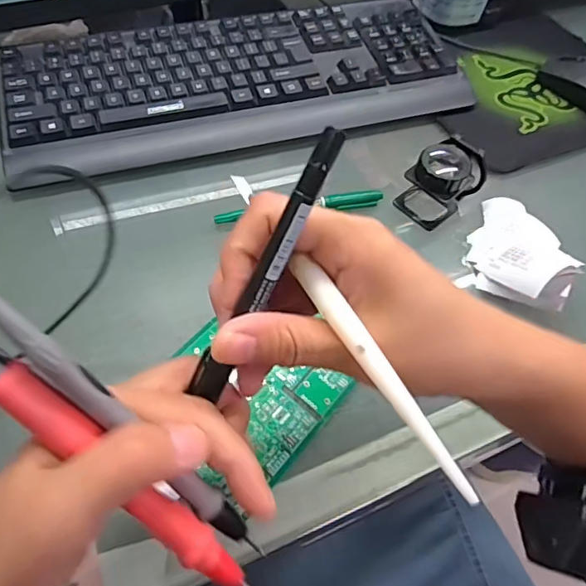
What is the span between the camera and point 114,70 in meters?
0.421

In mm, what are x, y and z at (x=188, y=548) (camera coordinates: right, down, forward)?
(-37, 87, 178)

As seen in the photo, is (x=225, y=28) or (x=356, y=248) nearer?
(x=356, y=248)

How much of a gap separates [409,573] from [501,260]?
12.13 inches

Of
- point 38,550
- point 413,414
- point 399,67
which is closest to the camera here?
point 38,550

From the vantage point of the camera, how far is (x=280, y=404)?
1.052ft

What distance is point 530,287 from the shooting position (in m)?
0.359

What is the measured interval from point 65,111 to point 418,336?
0.355m

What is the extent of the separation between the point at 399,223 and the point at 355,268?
24.5 centimetres

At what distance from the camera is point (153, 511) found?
0.174 metres

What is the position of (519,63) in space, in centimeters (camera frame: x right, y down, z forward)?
(24.6, -25.6, 55.4)

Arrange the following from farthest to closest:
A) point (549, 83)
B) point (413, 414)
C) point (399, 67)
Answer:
point (549, 83), point (399, 67), point (413, 414)

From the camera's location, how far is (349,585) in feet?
1.612

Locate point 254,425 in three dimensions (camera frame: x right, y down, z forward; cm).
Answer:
(-2.5, 7.9, 31.1)

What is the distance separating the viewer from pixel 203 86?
0.431m

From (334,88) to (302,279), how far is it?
32.9cm

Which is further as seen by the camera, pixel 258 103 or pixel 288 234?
pixel 258 103

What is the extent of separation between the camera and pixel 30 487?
0.152m

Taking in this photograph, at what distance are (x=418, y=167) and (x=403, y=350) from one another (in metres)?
0.236

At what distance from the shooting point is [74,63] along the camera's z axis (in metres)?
0.417

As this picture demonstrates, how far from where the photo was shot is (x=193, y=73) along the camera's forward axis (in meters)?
0.435
